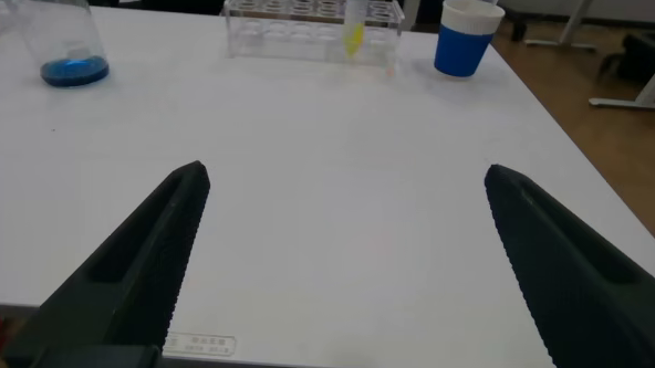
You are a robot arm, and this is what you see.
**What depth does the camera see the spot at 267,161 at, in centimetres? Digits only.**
34.9

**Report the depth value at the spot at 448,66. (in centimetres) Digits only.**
50.5

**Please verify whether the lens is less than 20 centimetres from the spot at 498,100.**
No.

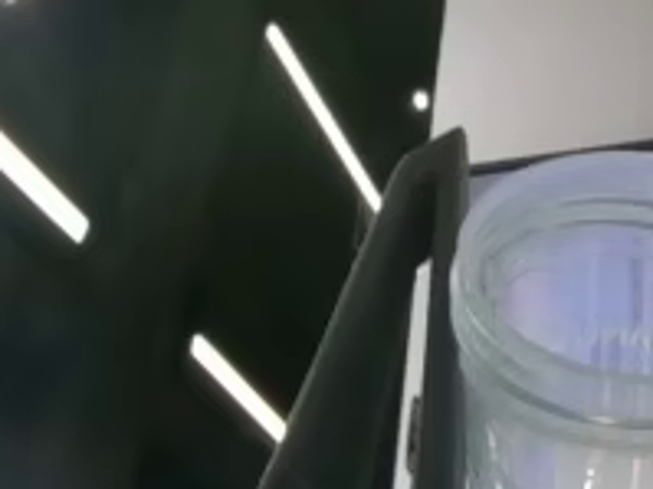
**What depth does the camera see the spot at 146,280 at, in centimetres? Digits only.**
492.4

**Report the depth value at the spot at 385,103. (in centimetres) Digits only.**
656.5

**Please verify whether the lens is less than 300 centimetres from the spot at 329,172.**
No.

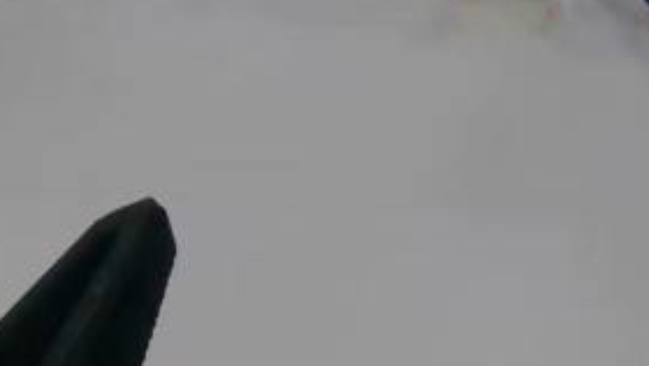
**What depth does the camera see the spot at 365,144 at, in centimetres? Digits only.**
38.8

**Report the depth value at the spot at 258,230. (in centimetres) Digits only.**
33.7

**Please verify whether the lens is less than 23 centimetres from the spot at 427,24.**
No.

